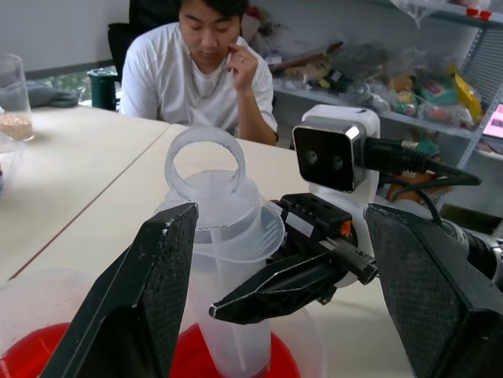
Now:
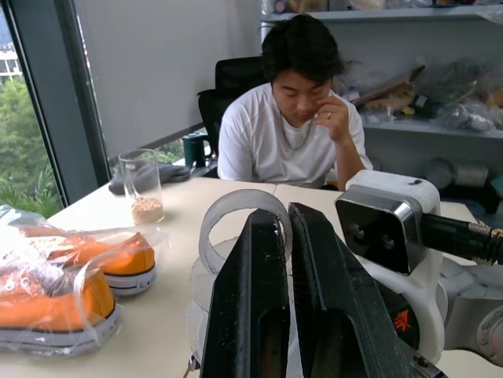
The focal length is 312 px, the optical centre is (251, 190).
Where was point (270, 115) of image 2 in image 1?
[180, 56]
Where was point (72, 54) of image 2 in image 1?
out of view
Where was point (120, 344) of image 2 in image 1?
out of view
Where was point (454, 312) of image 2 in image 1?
hidden
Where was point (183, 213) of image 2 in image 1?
[58, 136]
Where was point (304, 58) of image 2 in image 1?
out of view
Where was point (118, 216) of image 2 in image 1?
out of view
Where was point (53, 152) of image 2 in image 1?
out of view
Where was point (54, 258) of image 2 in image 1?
out of view
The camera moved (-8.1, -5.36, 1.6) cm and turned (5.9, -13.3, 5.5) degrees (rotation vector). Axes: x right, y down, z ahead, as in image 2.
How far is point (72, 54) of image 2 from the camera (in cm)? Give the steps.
Match in image 1: out of view, so can't triangulate
Depth by eye ≈ 90.0 cm
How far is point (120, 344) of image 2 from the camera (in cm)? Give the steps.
Match in image 1: out of view, so can't triangulate
Depth by eye ≈ 34.1 cm
